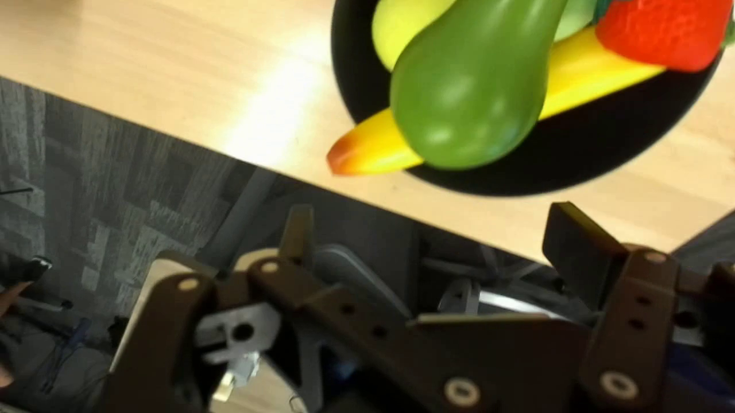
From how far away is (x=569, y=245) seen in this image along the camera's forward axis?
141 millimetres

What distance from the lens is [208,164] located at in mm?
1369

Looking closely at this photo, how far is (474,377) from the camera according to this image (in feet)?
0.228

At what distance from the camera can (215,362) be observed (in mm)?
102

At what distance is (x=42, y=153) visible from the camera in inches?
60.68

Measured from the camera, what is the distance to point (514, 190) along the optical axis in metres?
0.254

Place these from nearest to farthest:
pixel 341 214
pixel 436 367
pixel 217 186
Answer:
1. pixel 436 367
2. pixel 341 214
3. pixel 217 186

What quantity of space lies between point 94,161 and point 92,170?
0.053 meters

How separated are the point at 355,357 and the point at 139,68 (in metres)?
0.355

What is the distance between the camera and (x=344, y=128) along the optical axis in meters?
0.329

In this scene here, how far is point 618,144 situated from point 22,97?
174.5cm

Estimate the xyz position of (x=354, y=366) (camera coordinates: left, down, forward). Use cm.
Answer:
(0.3, 3.0, 7.9)

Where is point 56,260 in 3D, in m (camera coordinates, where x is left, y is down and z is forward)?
(1.539, 0.257, 2.084)

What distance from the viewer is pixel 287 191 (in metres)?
1.081

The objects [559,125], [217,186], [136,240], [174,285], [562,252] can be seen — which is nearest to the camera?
[174,285]

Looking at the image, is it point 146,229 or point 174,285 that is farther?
point 146,229

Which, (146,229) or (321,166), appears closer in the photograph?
(321,166)

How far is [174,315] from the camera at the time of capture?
9.1 centimetres

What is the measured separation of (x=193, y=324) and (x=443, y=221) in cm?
28.8

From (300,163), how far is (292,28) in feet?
0.374

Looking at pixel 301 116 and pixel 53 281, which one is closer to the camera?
pixel 301 116

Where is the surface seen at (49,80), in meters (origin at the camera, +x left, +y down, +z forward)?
(0.289, -0.116, 0.382)

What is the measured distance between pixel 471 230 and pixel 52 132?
5.345ft
